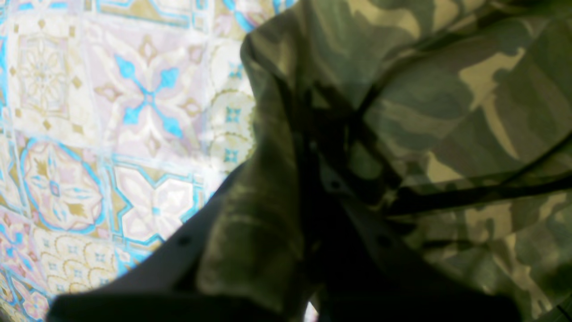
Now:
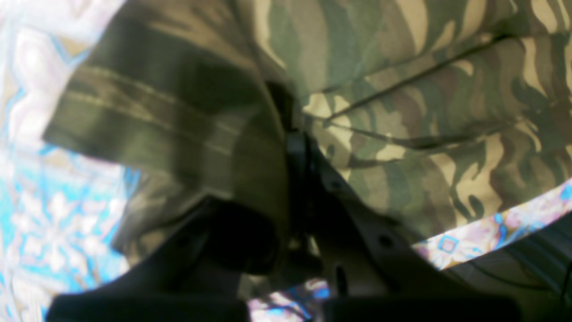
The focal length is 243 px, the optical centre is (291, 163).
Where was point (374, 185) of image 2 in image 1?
hidden
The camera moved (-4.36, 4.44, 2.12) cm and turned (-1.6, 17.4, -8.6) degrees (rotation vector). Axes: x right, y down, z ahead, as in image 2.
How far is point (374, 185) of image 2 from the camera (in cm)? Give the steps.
Same point in image 1: hidden, so can't triangulate
Depth by eye ~ 14.1 cm
